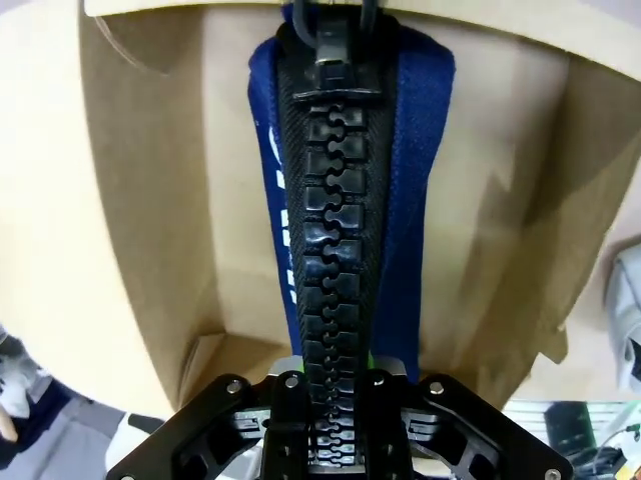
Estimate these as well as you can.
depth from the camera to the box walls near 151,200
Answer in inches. Maybe 6.1 inches.
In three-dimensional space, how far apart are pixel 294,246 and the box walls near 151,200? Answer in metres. My estimate is 0.101 metres.
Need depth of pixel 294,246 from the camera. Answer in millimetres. 87 millimetres or so.
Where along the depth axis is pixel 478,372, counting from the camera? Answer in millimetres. Looks like 198 millimetres.
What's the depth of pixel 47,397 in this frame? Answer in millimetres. I'd estimate 1877 millimetres.
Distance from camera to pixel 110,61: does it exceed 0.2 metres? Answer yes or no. No
